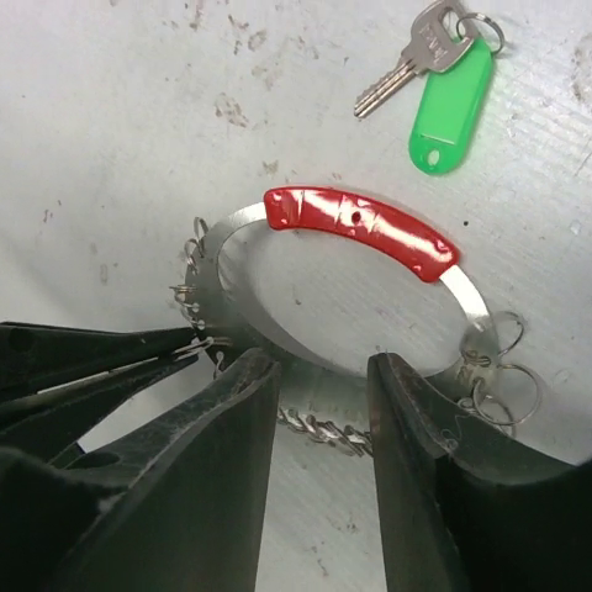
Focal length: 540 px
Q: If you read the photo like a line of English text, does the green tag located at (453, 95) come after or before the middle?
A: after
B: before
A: A: after
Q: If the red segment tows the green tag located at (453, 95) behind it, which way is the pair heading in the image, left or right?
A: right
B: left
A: B: left
